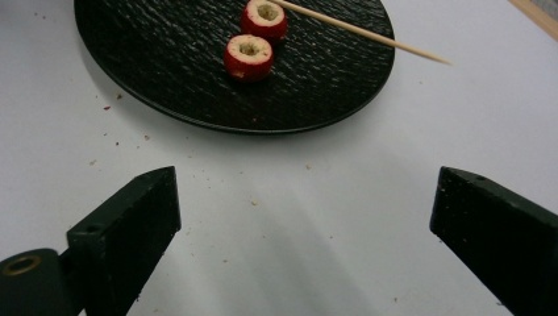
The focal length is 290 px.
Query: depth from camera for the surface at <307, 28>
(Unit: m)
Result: 0.210 meters
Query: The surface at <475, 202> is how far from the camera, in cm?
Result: 7.7 centimeters
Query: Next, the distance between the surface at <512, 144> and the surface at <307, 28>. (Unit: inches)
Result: 7.0 inches
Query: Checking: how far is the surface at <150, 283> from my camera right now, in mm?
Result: 126 millimeters
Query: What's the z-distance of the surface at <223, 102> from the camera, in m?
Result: 0.159 meters
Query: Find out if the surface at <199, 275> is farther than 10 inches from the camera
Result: no
